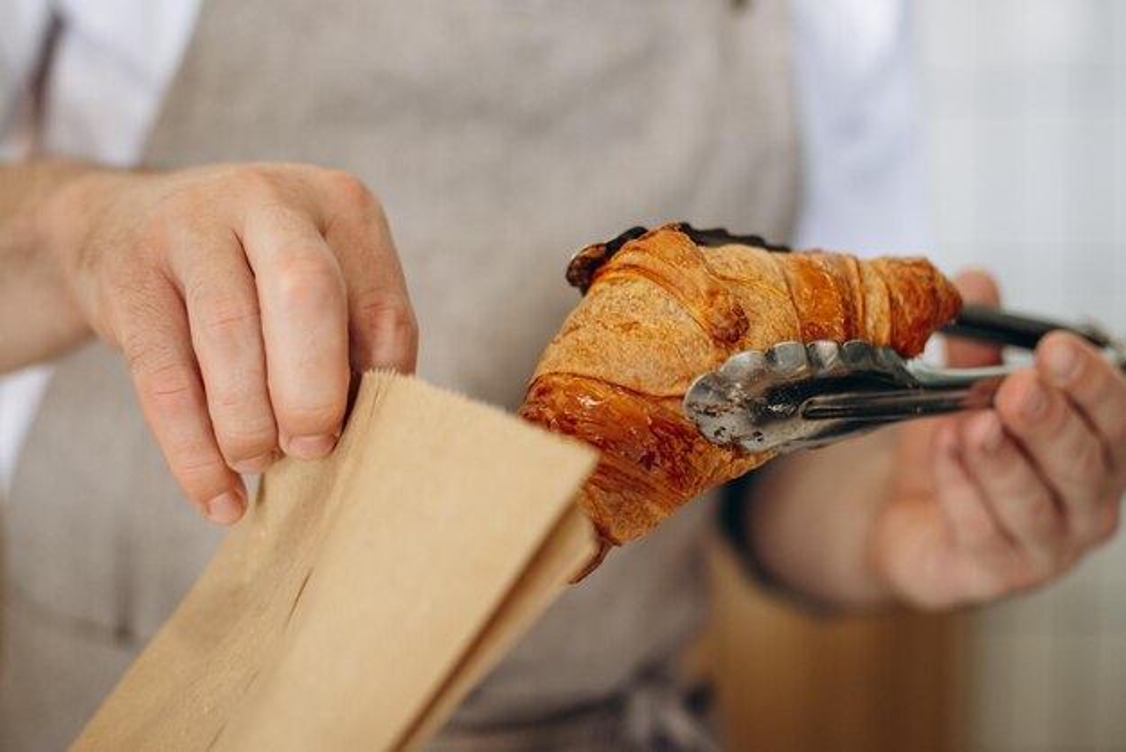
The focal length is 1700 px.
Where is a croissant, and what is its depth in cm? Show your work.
Location: (693, 335)
Endpoints: (549, 429), (923, 259)
Span in pixels = sqrt((923 - 549)^2 + (429 - 259)^2) = 411 px
Actual span ≈ 12.5 cm
Distance from the camera = focal length * actual span / span in pixels = 1700 * 12.5 / 411 = 51.7 cm
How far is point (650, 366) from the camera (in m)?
0.512
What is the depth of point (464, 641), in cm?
42.6
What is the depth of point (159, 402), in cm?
49.5
